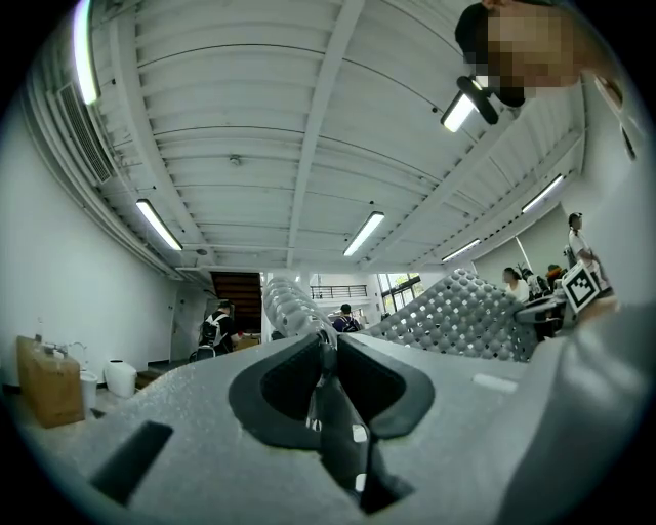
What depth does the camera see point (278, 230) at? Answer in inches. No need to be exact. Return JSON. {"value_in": 99}
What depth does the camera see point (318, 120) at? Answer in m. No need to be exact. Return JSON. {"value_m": 1.01}
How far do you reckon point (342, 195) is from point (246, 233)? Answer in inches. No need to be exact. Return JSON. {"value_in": 68}
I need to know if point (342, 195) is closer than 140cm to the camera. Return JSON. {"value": false}
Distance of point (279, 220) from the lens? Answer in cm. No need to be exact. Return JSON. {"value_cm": 231}
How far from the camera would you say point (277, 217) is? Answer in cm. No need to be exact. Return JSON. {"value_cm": 224}
